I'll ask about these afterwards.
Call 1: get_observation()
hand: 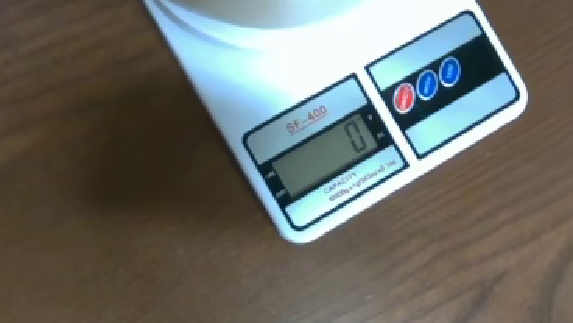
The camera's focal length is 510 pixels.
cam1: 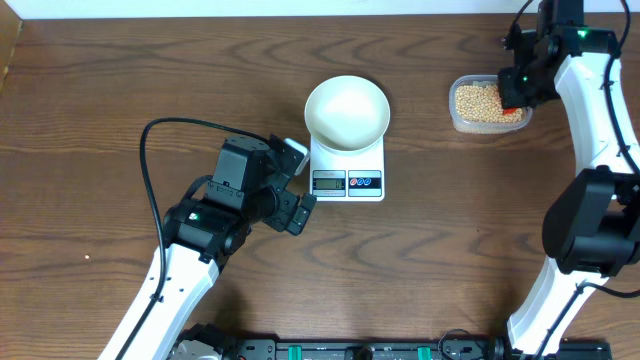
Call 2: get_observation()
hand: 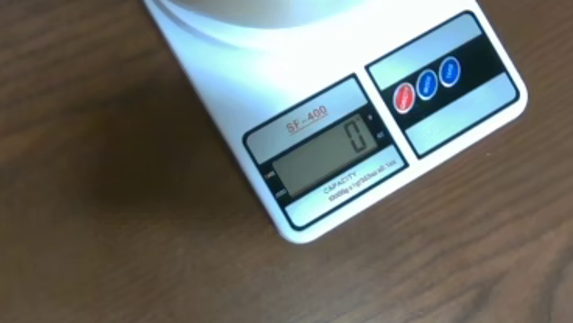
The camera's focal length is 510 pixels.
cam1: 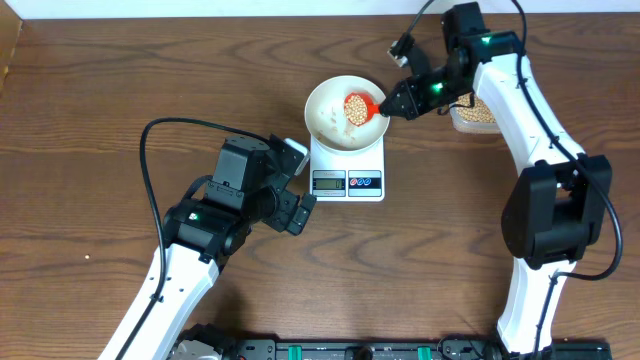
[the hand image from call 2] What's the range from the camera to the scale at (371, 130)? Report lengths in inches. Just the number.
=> 10.1
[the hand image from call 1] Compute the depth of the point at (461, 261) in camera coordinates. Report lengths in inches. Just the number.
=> 10.2
